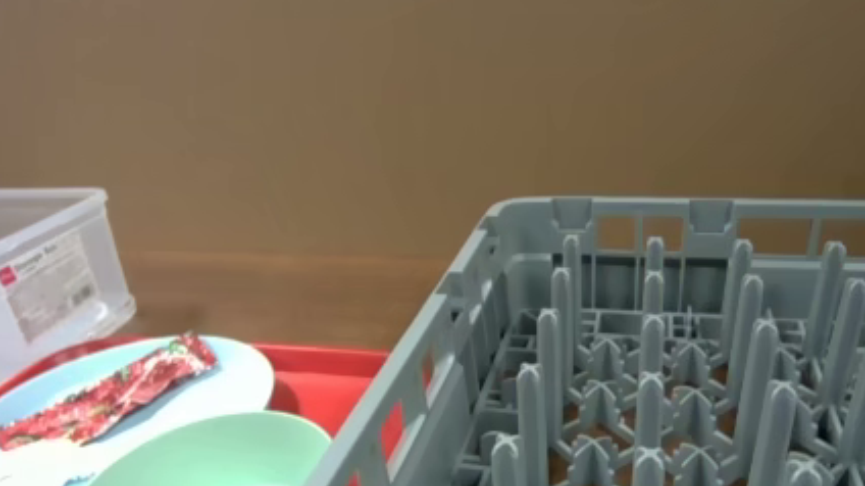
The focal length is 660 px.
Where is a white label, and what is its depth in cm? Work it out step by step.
Location: (47, 278)
Opposite edges: (11, 306), (89, 267)
Apparent size = sqrt((89 - 11)**2 + (306 - 267)**2) = 87 px
Real size ~ 6.5 cm
Depth = focal length * real size / apparent size = 660 * 6.5 / 87 = 49.3 cm
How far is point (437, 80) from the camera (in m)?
0.573
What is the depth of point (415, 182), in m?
0.622
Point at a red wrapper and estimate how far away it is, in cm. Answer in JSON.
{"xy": [78, 419], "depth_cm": 41.0}
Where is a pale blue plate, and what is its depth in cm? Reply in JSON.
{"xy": [233, 389], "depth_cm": 44.1}
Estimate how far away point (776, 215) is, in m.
0.437
